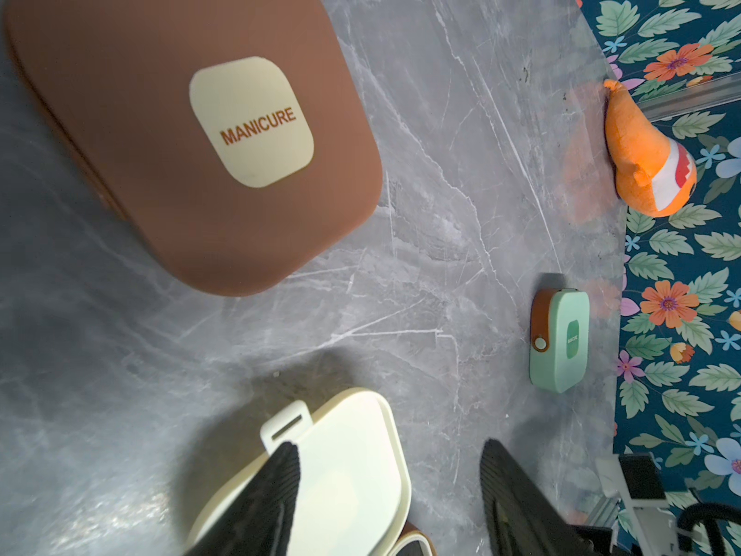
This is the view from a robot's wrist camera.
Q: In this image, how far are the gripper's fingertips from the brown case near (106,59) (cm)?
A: 14.0
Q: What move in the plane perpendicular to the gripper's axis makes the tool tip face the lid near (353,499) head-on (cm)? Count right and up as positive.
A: (-2.4, -9.5)
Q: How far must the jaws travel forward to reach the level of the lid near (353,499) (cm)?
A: 4.2
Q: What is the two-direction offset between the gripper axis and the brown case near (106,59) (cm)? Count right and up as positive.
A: (-8.4, 10.1)
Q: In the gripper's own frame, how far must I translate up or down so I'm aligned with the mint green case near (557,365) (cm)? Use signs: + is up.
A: -14.0
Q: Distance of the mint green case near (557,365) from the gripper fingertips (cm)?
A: 29.7
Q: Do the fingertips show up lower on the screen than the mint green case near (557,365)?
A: yes
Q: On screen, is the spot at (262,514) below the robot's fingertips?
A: yes
